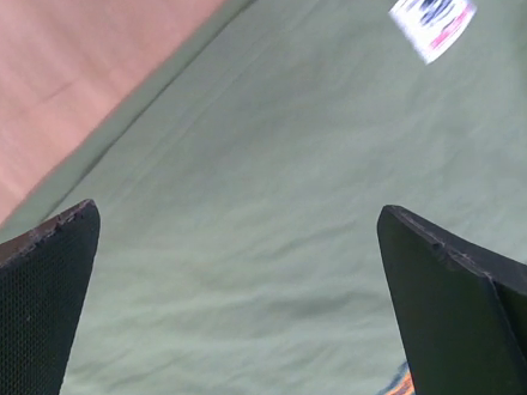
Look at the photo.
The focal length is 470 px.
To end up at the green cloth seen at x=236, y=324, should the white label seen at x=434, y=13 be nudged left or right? left
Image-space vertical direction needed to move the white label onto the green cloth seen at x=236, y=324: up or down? down
